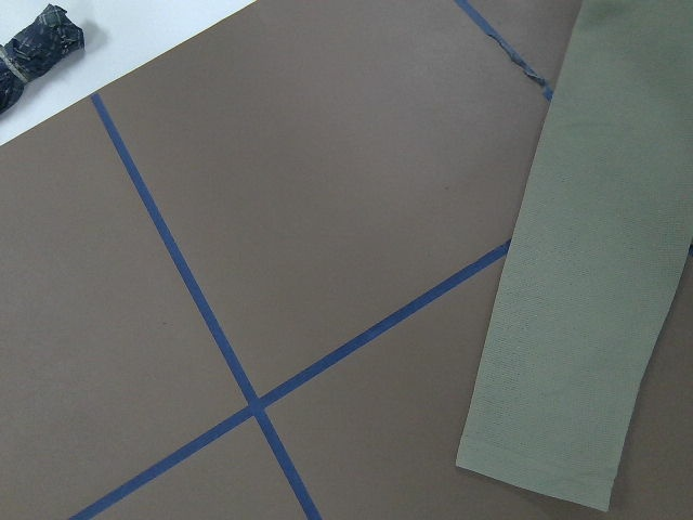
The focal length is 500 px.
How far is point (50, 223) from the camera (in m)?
0.518
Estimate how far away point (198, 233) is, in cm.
49.8
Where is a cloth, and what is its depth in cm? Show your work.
Position in the image: (33, 53)
Edges: (13, 38), (43, 74)
Span in pixels = sqrt((43 - 13)^2 + (74 - 38)^2) = 47 px
Real span: about 6.1 cm
Depth = focal length * real span / span in pixels = 500 * 6.1 / 47 = 64.9 cm
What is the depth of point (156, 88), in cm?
55.8
